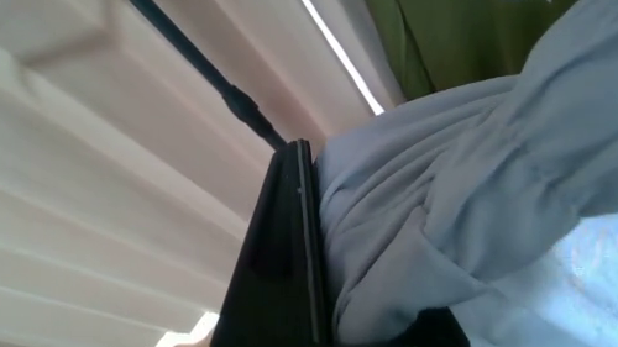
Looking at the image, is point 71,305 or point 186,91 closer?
point 186,91

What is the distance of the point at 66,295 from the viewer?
105.5 cm

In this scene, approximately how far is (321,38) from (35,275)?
896 millimetres

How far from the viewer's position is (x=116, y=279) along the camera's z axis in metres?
1.07

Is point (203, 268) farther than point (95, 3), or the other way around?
point (203, 268)

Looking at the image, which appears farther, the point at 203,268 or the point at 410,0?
the point at 203,268

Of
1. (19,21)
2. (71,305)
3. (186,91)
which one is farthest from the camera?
(71,305)

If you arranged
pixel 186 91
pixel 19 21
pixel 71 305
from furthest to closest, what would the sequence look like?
pixel 71 305
pixel 186 91
pixel 19 21

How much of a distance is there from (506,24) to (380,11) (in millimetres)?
208

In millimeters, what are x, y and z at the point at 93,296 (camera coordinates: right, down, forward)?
(-610, 349, 1095)

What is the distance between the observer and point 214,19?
2.200 feet

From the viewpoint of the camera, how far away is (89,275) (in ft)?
3.37

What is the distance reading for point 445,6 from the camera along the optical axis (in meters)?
0.62

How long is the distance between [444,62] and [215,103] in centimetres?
43.3

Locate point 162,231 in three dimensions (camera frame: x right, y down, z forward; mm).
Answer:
(-371, 146, 995)

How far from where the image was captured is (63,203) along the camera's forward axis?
821 millimetres

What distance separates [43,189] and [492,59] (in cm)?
87.2

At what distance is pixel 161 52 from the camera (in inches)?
26.49

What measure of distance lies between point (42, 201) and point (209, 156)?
35.9cm

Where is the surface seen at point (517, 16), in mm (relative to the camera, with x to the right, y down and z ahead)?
(282, -214, 562)

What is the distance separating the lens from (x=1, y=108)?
0.65m

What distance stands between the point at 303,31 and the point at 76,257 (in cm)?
77.1

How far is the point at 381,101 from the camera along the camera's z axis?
2.861 ft
